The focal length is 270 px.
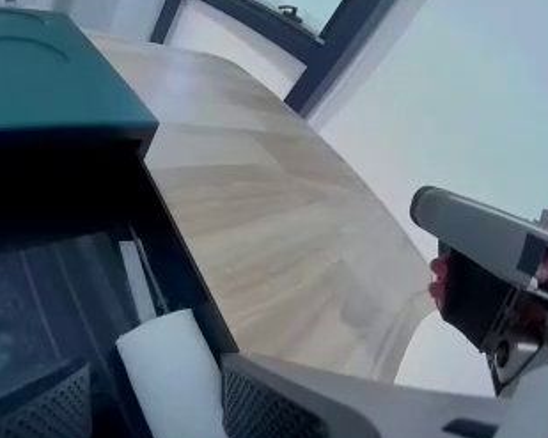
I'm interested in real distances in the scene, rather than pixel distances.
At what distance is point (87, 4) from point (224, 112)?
1.602 metres

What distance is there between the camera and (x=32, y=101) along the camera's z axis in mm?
94

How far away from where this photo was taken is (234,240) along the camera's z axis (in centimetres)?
23.3

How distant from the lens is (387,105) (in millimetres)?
929

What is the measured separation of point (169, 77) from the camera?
1.315ft

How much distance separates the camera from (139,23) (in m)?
1.107

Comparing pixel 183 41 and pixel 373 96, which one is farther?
pixel 183 41

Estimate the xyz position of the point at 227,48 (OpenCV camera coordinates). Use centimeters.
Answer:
(-16.1, -79.3, 114.3)

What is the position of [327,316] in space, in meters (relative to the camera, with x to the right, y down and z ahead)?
(0.052, 0.088, 0.252)

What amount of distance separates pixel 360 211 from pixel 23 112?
0.493 meters

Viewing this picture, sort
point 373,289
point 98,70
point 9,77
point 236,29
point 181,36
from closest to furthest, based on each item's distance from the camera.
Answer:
point 9,77 < point 98,70 < point 373,289 < point 236,29 < point 181,36

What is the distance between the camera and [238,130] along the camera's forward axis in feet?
1.322

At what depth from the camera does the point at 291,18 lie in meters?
1.240

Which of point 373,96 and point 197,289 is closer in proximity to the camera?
point 197,289

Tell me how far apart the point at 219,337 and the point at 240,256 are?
107 mm

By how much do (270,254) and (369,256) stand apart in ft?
0.677

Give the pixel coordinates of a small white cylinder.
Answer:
(171, 385)

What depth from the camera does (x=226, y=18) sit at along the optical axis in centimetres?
110.7
